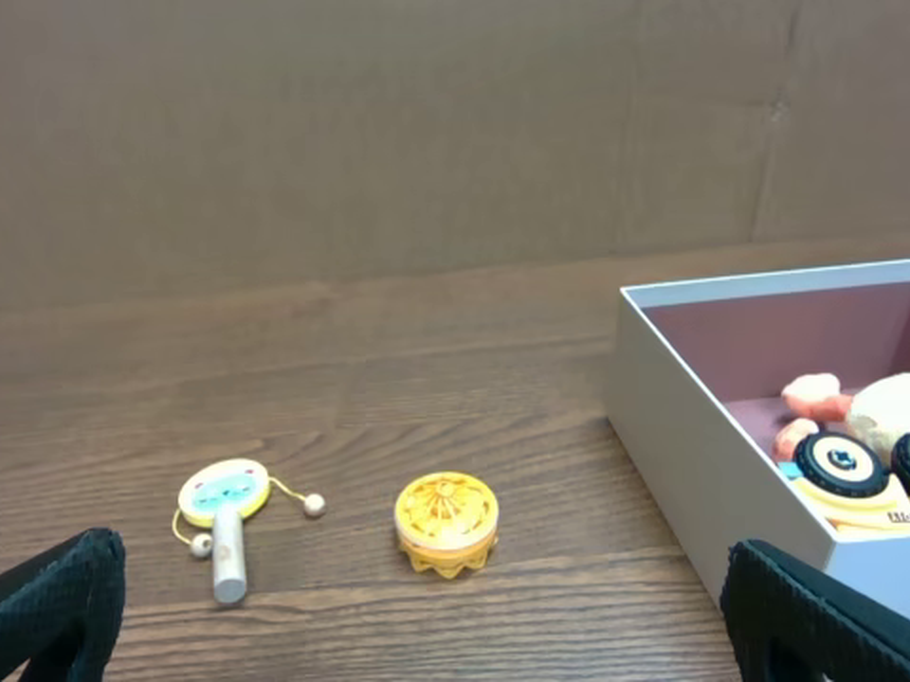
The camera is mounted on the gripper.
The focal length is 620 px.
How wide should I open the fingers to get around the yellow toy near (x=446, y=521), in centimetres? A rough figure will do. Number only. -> 5
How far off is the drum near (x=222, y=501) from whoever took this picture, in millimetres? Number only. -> 337
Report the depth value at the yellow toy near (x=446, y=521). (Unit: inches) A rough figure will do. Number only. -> 12
